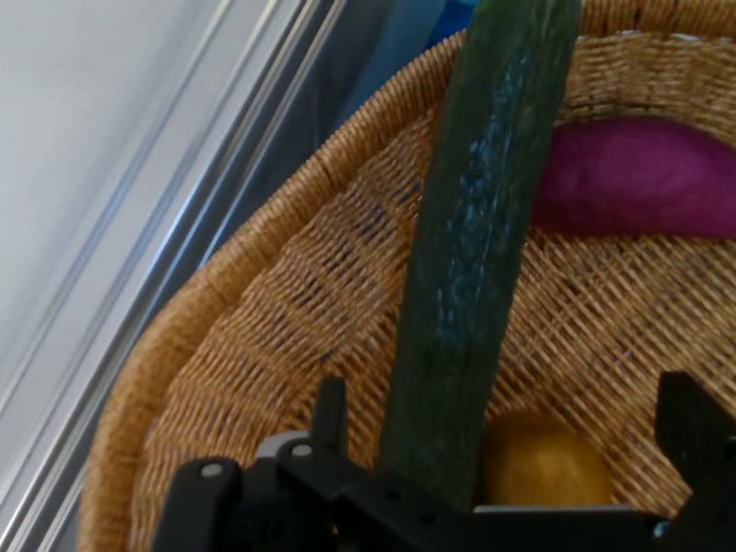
Q: Give me the range from the camera to the yellow potato near (541, 467). Measure in inches. Just the number.
A: 10
Q: Check the photo: how much farther is pixel (219, 142) than pixel (488, 466)? Measure in inches. Just the number.
A: 7
Q: the depth at the basket near (288, 322)? Measure in inches. Just the number.
A: 12
Q: Guess how far pixel (451, 335) is from the lens. Measure in inches. Just the number.
A: 9
